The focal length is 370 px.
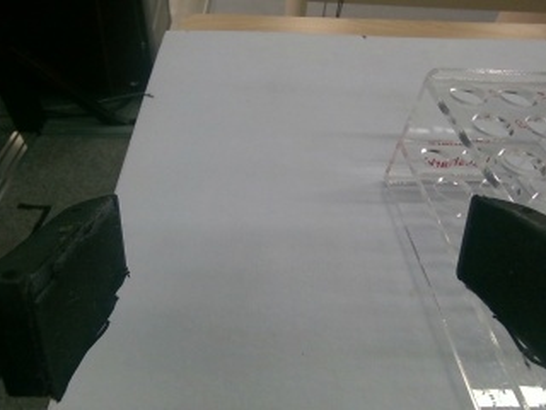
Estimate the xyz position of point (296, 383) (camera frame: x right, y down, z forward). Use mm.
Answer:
(9, 71, 149)

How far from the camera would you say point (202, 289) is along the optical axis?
174 millimetres

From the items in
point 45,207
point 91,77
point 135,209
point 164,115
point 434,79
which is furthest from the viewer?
point 91,77

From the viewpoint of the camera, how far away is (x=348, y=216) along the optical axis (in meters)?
0.212

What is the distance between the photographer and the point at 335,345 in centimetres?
16.1

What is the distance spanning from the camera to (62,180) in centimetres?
112.1

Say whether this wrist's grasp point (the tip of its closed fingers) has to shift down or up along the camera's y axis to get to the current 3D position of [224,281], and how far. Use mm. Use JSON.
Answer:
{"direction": "down", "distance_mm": 35}

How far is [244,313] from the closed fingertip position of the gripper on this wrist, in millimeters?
74

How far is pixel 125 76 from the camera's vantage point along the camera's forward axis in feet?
4.423

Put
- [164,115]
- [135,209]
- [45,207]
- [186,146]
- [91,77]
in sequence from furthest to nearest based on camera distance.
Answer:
[91,77], [45,207], [164,115], [186,146], [135,209]

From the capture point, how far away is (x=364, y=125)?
0.901 ft

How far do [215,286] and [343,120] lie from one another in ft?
0.538

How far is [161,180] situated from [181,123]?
0.058 metres

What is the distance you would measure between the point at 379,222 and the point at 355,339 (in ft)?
0.235

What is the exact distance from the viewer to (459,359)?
0.161m

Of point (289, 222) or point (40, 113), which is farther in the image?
point (40, 113)

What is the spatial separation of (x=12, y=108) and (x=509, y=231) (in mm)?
1482

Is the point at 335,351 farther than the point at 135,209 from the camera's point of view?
No

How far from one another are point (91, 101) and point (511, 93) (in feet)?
4.404

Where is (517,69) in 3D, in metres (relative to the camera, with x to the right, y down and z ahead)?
(0.229, -0.127, 0.358)

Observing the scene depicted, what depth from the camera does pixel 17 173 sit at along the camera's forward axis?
1.122 metres

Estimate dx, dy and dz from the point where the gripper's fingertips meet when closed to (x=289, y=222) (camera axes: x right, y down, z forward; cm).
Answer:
(0.5, 0.8, 9.4)

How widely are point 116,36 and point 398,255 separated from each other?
1344 mm

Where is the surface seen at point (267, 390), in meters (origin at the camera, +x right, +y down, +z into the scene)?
(-0.002, 0.073, 0.146)

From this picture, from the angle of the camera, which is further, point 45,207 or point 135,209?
point 45,207

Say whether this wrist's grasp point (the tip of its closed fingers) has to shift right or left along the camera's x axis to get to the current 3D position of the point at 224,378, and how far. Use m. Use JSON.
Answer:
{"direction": "left", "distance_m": 0.023}

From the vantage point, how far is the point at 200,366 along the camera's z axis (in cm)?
15.0
